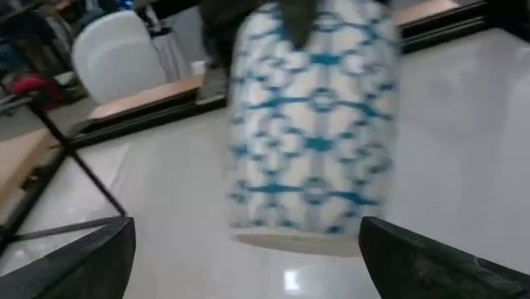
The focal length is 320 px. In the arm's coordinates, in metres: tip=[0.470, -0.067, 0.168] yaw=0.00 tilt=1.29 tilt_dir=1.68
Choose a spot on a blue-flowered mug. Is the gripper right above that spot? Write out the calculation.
Blue-flowered mug: pixel (313, 104)
Where the gripper would land: below the image
Error right in the image ≈ 0.034 m
Error up in the image ≈ 0.048 m
Image right, in the arm's axes = (cos(yaw), sin(yaw)) = (cos(0.00), sin(0.00)) = (1.000, 0.000)
Image up, in the arm's axes = (-sin(yaw), cos(yaw)) = (0.000, 1.000)
Move = error right · image right + error up · image up = 0.034 · (1.000, 0.000) + 0.048 · (0.000, 1.000) = (0.034, 0.048) m
Goal = tip + move = (0.470, -0.067) + (0.034, 0.048) = (0.504, -0.019) m
Length of the move = √(0.034² + 0.048²) = 0.059 m
Lined up (within 0.02 m)? 0.059 ≥ 0.02, so no
